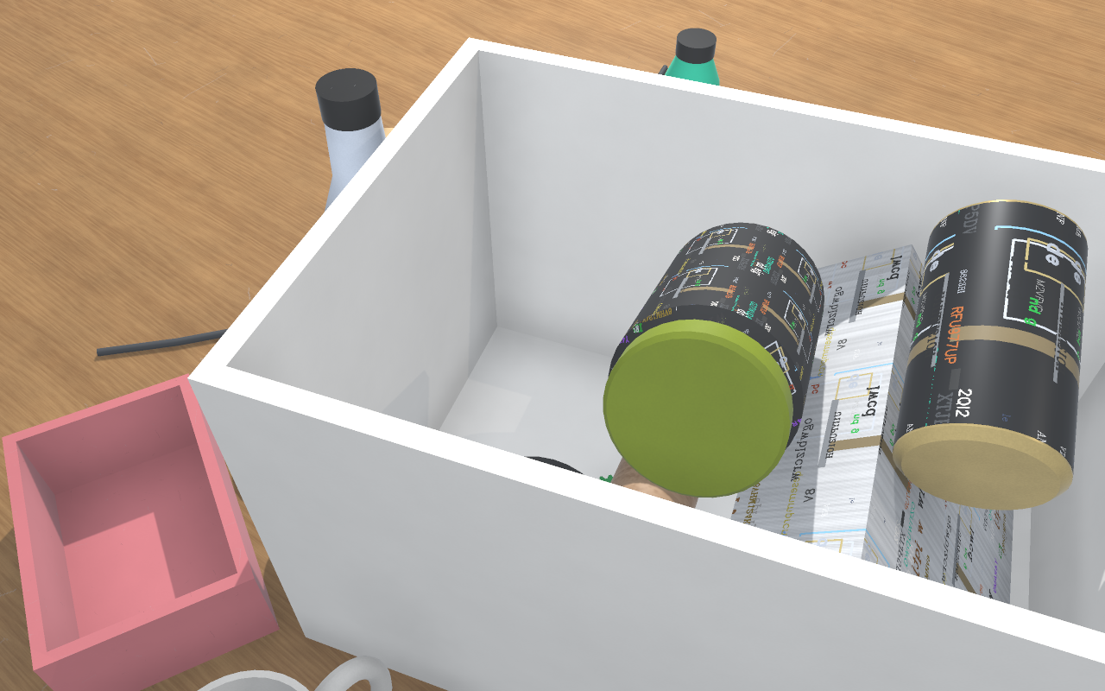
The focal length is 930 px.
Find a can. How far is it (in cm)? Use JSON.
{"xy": [995, 358], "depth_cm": 36.1}
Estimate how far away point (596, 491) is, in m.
0.311
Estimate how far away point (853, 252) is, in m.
0.507
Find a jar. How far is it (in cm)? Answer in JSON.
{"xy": [717, 363], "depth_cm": 33.3}
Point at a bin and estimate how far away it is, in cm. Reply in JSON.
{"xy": [131, 543], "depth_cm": 54.4}
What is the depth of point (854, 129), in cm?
45.5
